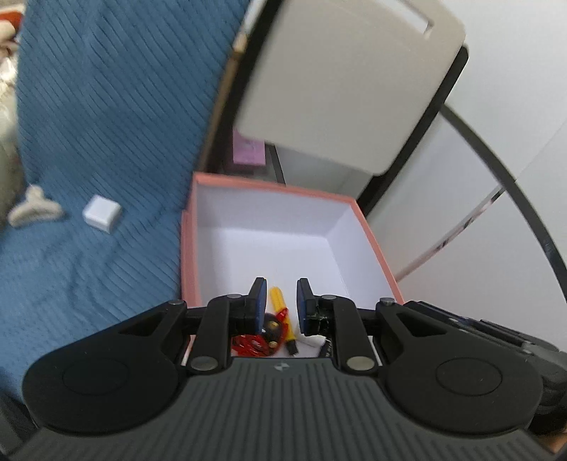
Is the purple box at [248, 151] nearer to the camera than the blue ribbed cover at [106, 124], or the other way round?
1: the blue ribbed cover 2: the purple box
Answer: 1
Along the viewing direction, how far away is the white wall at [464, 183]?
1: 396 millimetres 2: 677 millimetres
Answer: 1
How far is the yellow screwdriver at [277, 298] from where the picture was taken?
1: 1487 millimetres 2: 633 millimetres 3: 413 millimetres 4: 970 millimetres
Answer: 3
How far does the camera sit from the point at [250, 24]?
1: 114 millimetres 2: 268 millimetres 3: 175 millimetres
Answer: 2
